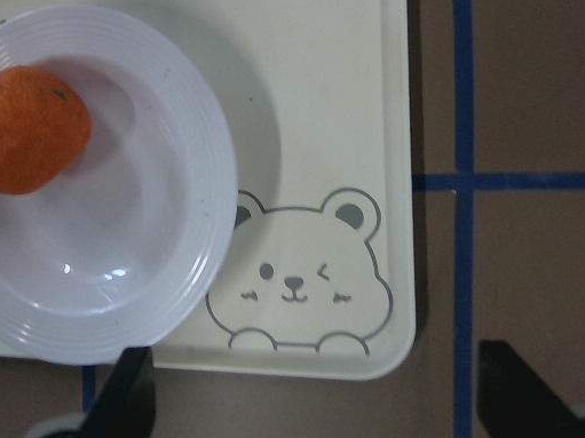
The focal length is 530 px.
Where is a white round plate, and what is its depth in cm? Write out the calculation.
Pixel: (82, 269)
Edges: (78, 6), (78, 364)
Apparent size = 364 - 6 = 358 px
Actual size ≈ 23.0 cm
Distance from the camera = focal length * actual size / apparent size = 530 * 23.0 / 358 = 34.1 cm
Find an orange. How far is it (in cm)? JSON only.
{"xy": [22, 126], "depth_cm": 30.3}
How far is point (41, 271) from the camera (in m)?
0.369
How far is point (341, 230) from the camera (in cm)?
31.6
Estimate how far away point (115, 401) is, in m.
0.115
